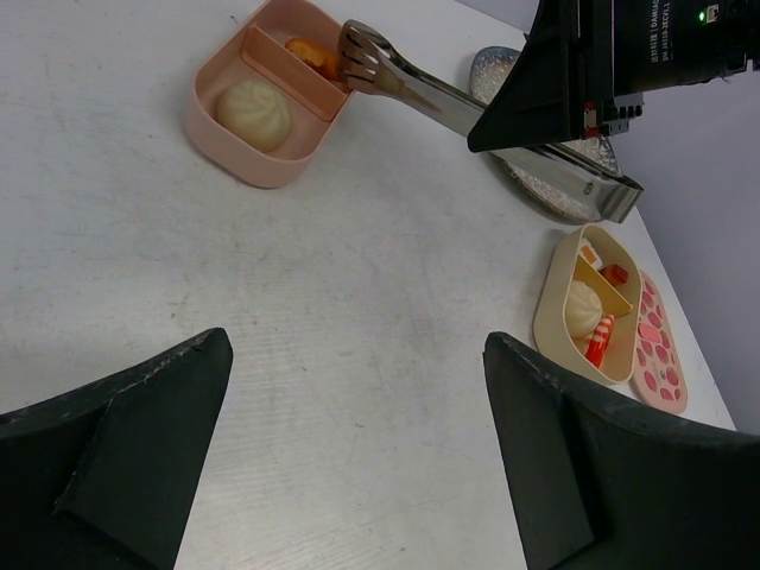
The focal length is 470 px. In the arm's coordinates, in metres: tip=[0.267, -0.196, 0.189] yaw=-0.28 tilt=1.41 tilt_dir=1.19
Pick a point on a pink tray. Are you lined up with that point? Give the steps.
Pink tray: pixel (238, 166)
Spot straight below the gripper: (211, 434)
Gap right in the picture ≈ -0.017 m, ignoring height (the point only appears right of the landing spot because of the viewpoint)
Gap up in the picture ≈ 0.192 m
Picture right, in the arm's axes = (cos(yaw), sin(yaw)) = (cos(-0.28), sin(-0.28)) = (0.961, -0.276)
Picture up, in the arm's axes = (-sin(yaw), cos(yaw)) = (0.276, 0.961)
Move = gap right × picture right + gap up × picture up = -0.017 × (0.961, -0.276) + 0.192 × (0.276, 0.961) = (0.037, 0.189) m
Target = tip + move = (0.267, -0.196) + (0.037, 0.189) = (0.304, -0.007) m
Distance to move = √(0.037² + 0.189²) = 0.193 m
Lined up (within 0.02 m)? 0.193 ≥ 0.02, so no
